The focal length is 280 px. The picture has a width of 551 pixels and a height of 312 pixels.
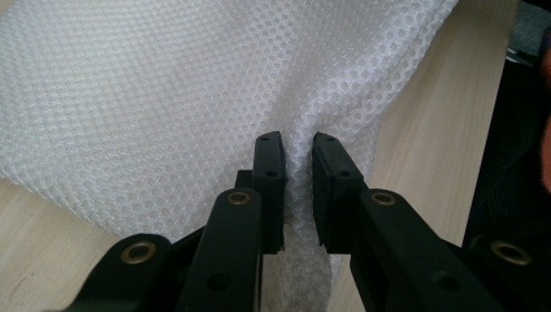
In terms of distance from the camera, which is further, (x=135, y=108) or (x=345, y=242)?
(x=135, y=108)

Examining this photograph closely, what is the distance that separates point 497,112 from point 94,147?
0.772 feet

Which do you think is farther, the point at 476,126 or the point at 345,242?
the point at 476,126

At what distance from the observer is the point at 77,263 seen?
0.402 feet

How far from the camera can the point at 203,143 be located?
0.132m

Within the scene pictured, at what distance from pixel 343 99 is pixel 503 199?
0.140 metres

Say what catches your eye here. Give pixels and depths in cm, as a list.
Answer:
- cloth (195, 98): 14.4 cm

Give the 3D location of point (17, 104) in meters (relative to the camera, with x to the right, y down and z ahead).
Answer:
(-0.114, -0.023, 0.124)

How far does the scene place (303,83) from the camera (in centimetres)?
11.9

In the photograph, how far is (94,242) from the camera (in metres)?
0.122

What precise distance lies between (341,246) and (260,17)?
0.129 m

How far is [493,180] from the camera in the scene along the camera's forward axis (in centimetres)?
17.1

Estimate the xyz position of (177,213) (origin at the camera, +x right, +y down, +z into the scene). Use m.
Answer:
(-0.040, 0.023, 0.115)

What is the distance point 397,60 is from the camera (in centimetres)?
11.0

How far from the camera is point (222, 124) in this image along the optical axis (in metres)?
0.137

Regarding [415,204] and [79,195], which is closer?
[79,195]

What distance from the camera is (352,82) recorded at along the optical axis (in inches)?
4.22

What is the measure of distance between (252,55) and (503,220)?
180 millimetres
